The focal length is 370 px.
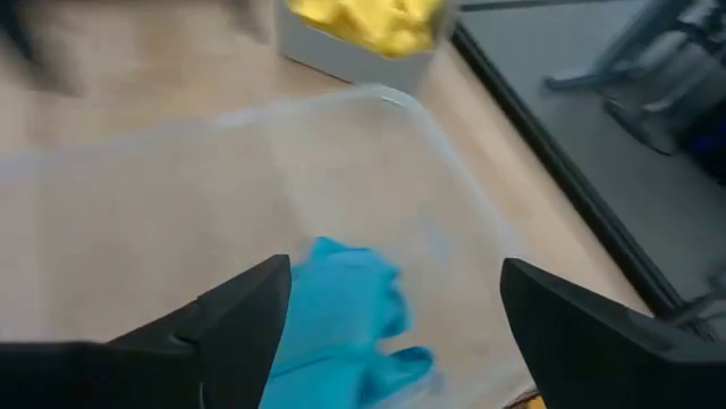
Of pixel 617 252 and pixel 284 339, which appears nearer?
pixel 284 339

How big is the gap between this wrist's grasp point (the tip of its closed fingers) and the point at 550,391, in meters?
0.05

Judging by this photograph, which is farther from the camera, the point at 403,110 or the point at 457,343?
the point at 403,110

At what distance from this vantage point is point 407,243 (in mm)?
354

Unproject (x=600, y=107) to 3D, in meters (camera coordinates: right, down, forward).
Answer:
(1.290, -0.540, 2.000)

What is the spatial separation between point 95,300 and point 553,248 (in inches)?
16.47

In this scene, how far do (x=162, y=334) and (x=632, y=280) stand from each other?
461mm

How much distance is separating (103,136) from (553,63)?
234.5 centimetres

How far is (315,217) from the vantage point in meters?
0.35

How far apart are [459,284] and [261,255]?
0.601ft

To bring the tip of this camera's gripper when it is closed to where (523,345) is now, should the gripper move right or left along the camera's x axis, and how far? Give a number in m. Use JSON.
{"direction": "right", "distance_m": 0.030}

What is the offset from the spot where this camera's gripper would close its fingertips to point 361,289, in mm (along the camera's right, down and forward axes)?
(-13, 35, 127)

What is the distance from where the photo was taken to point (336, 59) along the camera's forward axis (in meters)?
0.41

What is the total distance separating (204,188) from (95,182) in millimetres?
89

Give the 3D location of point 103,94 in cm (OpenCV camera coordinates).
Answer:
(-25.7, -11.0, 36.0)

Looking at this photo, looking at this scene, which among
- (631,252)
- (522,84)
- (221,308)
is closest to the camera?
(221,308)

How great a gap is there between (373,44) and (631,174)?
191.2 centimetres

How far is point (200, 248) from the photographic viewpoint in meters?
0.31

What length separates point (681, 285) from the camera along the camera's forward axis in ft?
4.99

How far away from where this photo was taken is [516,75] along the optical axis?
1973mm

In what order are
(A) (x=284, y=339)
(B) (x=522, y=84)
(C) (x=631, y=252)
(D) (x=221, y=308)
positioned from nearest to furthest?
(D) (x=221, y=308) → (A) (x=284, y=339) → (C) (x=631, y=252) → (B) (x=522, y=84)

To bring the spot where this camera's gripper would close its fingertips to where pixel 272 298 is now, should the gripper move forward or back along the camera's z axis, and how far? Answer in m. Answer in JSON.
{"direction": "back", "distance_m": 0.020}

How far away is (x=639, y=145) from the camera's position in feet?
6.28

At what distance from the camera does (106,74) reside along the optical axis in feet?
1.22

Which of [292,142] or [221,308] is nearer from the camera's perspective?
[221,308]

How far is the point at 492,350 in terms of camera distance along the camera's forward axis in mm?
321

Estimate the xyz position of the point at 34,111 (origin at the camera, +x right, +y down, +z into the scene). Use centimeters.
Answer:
(-30.3, -8.6, 33.5)
